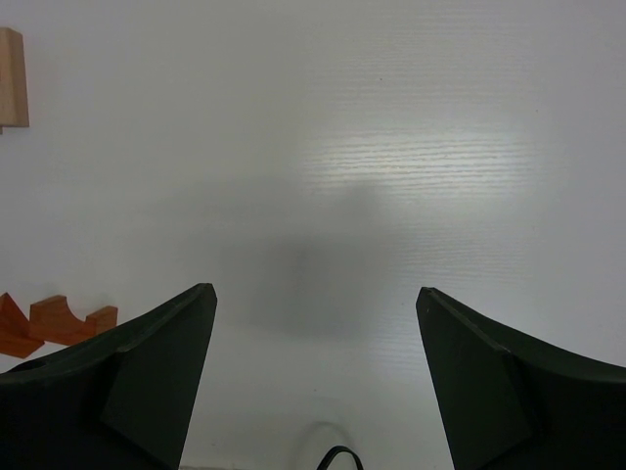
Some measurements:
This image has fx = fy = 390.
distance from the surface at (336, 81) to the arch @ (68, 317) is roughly 30.4 cm
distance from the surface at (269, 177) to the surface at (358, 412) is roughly 21.3 cm
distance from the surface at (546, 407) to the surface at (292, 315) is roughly 26.9 cm
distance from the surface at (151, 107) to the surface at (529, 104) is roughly 29.5 cm
